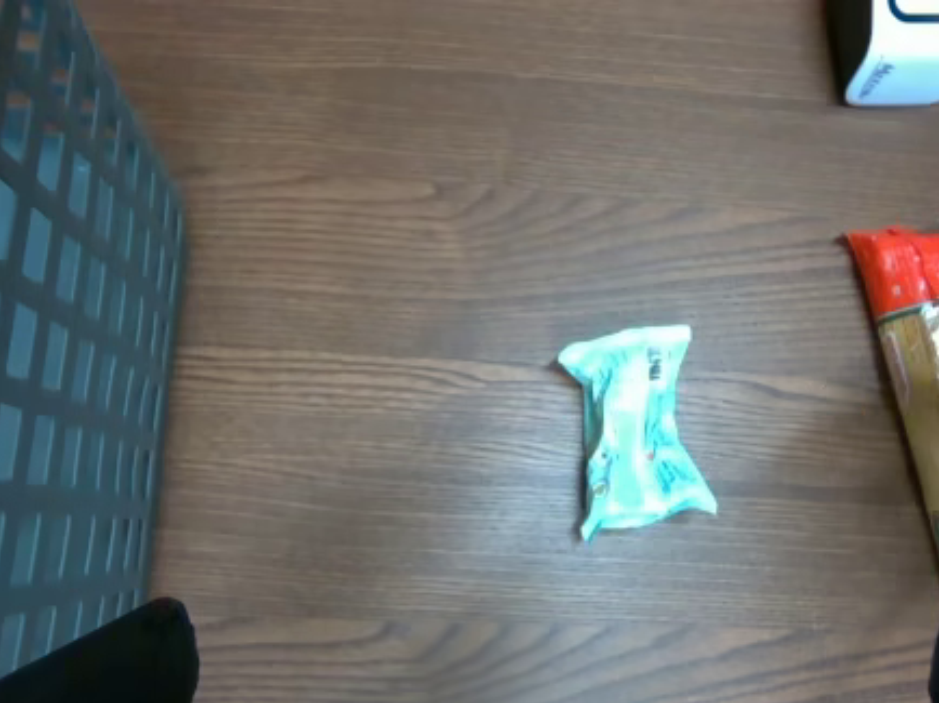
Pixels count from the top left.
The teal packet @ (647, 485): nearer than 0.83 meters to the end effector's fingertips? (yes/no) Yes
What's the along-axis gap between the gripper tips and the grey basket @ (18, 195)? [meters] 0.178 meters
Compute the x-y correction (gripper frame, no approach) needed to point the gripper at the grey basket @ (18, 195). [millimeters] Left 188 millimeters and up 27 millimeters
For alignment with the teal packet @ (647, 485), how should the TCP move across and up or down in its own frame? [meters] Right 0.056 meters and down 0.165 meters
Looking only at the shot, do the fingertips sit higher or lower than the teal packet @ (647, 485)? Lower
